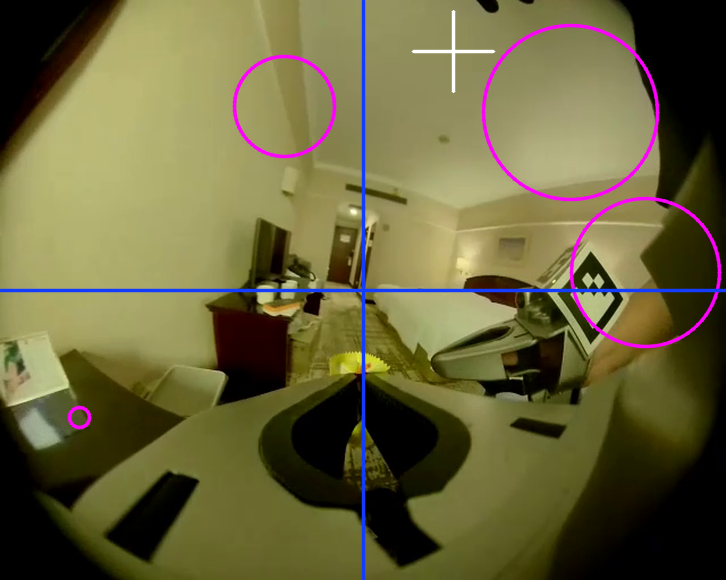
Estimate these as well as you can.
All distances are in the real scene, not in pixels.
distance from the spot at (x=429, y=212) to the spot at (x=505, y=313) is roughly 2.89 meters
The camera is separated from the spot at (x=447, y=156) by 2.17 meters.
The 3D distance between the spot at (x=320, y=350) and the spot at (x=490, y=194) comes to 4.20 meters.
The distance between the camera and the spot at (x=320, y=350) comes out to 1.69 meters.
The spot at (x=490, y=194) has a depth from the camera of 2.80 meters.
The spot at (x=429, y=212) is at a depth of 3.80 meters.
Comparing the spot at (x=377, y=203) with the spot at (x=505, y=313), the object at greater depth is the spot at (x=377, y=203).
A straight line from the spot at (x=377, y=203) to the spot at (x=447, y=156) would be 1.74 meters long.
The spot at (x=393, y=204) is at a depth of 3.63 meters.
